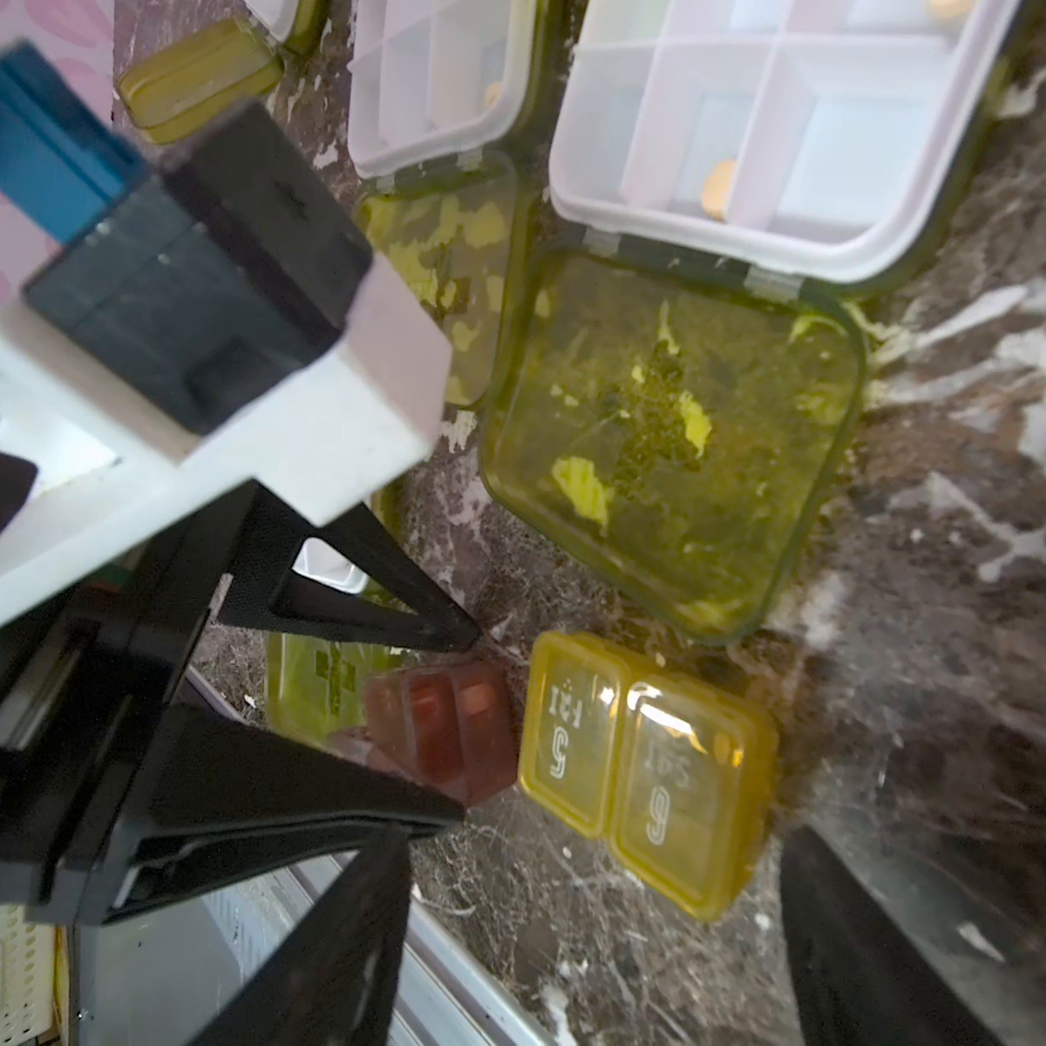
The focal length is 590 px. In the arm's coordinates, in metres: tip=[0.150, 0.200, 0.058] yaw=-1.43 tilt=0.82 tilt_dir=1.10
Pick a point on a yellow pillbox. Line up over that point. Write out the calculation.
Yellow pillbox: pixel (650, 777)
Spot straight below the gripper: (687, 794)
Gap right in the picture: about -0.009 m
Gap up in the picture: about 0.001 m
Picture right, in the arm's axes = (cos(yaw), sin(yaw)) = (cos(-1.43), sin(-1.43)) = (0.140, -0.990)
Picture up, in the arm's axes = (-sin(yaw), cos(yaw)) = (0.990, 0.140)
Move = gap right * picture right + gap up * picture up = -0.009 * (0.140, -0.990) + 0.001 * (0.990, 0.140) = (0.000, 0.009) m
New position = tip + move = (0.150, 0.200) + (0.000, 0.009) = (0.150, 0.209) m
Length of the move = sqrt(0.000^2 + 0.009^2) = 0.009 m
Lined up before moving (within 0.02 m)? 0.009 < 0.02, so yes
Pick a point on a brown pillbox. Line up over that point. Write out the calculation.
Brown pillbox: pixel (435, 740)
Spot straight below the gripper: (687, 794)
Gap right in the picture: about -0.088 m
Gap up in the picture: about -0.012 m (as if seen from straight overhead; perspective puts the point's pixel above the landing spot)
Picture right, in the arm's axes = (cos(yaw), sin(yaw)) = (cos(-1.43), sin(-1.43)) = (0.140, -0.990)
Picture up, in the arm's axes = (-sin(yaw), cos(yaw)) = (0.990, 0.140)
Move = gap right * picture right + gap up * picture up = -0.088 * (0.140, -0.990) + (-0.012) * (0.990, 0.140) = (-0.024, 0.085) m
New position = tip + move = (0.150, 0.200) + (-0.024, 0.085) = (0.126, 0.285) m
Length of the move = sqrt((-0.024)^2 + 0.085^2) = 0.088 m
Lined up before moving (within 0.02 m)? 0.088 >= 0.02, so no
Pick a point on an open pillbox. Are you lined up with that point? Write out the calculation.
Open pillbox: pixel (753, 118)
Spot straight below the gripper: (687, 794)
Gap right in the picture: about 0.010 m
Gap up in the picture: about 0.121 m
Picture right, in the arm's axes = (cos(yaw), sin(yaw)) = (cos(-1.43), sin(-1.43)) = (0.140, -0.990)
Picture up, in the arm's axes = (-sin(yaw), cos(yaw)) = (0.990, 0.140)
Move = gap right * picture right + gap up * picture up = 0.010 * (0.140, -0.990) + 0.121 * (0.990, 0.140) = (0.121, 0.007) m
New position = tip + move = (0.150, 0.200) + (0.121, 0.007) = (0.271, 0.207) m
Length of the move = sqrt(0.121^2 + 0.007^2) = 0.121 m
Lined up (within 0.02 m)? 0.121 >= 0.02, so no
